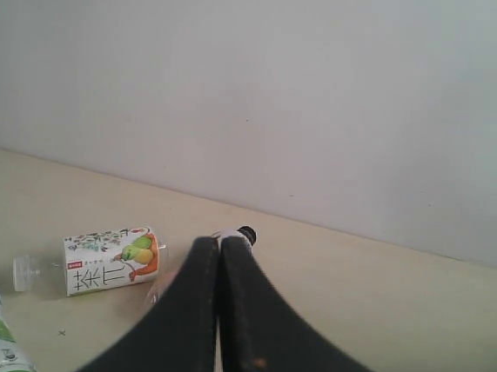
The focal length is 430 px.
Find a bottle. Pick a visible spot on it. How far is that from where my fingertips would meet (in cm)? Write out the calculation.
Where the fingertips would meet: at (222, 269), depth ≈ 12.0 cm
Bottle: at (93, 262), depth ≈ 51.3 cm
Ahead = object depth - fingertip depth = 51.3 - 12.0 = 39.3 cm
Right of the fingertips ≈ -14.8 cm
Down from the fingertips ≈ 10.1 cm
Total distance = √(ahead² + right² + down²) = √(39.3² + (-14.8)² + 10.1²) = 43.2 cm
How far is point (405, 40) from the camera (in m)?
0.605
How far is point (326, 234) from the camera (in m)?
0.724
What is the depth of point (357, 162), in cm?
69.1
